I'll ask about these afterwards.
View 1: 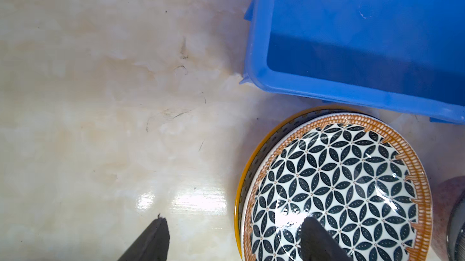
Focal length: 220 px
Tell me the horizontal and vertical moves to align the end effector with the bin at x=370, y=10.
right: 17.1 centimeters and up: 7.3 centimeters
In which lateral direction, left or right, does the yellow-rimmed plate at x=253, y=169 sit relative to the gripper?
right
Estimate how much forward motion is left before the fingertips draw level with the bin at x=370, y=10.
22.0 centimeters
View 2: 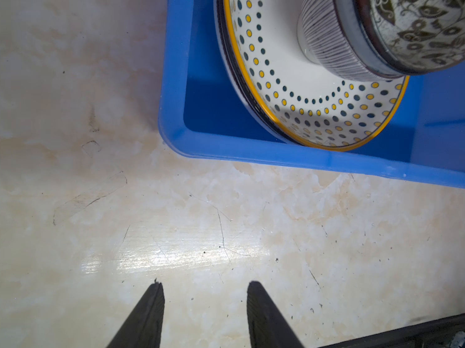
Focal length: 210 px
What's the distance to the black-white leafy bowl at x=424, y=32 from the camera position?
15.2 centimeters
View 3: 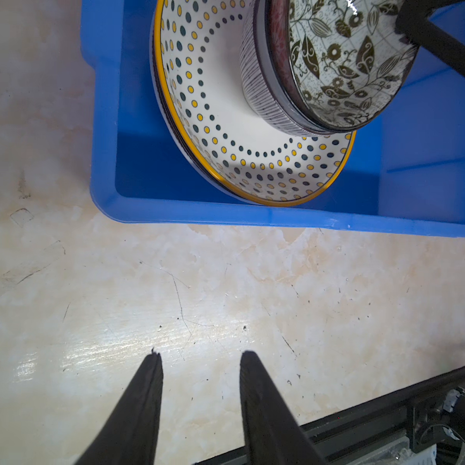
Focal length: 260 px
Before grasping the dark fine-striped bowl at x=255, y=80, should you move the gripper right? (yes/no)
yes
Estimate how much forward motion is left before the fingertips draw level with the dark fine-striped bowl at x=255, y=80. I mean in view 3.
13.7 centimeters
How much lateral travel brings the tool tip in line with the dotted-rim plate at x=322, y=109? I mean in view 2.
right: 11.9 centimeters
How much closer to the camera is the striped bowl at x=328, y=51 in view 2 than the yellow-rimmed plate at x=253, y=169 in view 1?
5.7 centimeters
